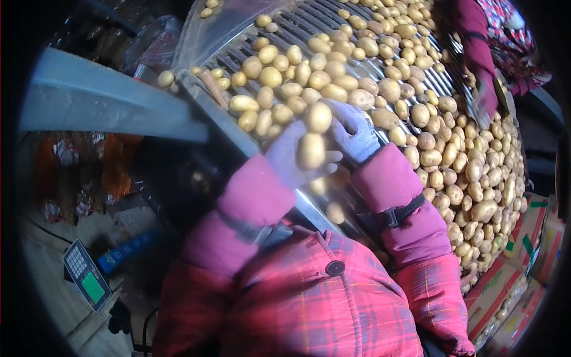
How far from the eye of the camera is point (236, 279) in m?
0.231

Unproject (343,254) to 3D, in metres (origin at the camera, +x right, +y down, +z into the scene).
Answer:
(0.059, 0.089, 0.193)

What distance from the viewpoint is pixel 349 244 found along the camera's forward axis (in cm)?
21.3

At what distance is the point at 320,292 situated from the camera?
0.453 ft

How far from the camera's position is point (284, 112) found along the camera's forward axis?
0.325 metres

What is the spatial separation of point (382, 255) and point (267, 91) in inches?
16.65

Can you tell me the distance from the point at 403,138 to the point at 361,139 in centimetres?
16.8

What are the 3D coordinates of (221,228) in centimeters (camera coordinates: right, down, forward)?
(-10.1, 7.2, 24.1)

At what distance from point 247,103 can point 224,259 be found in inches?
10.97

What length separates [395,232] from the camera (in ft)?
0.784

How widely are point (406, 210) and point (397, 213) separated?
0.050ft

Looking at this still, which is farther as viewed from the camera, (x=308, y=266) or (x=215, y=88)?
(x=215, y=88)

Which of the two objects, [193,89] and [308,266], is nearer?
[308,266]

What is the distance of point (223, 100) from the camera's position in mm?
329

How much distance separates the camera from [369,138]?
0.808 feet

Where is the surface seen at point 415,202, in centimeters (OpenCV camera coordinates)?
(18.4, 3.7, 22.7)

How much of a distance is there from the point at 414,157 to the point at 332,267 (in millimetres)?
304

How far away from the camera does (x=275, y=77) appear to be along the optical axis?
328mm

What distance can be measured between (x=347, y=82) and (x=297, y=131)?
0.165 metres

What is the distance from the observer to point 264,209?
25.2 centimetres
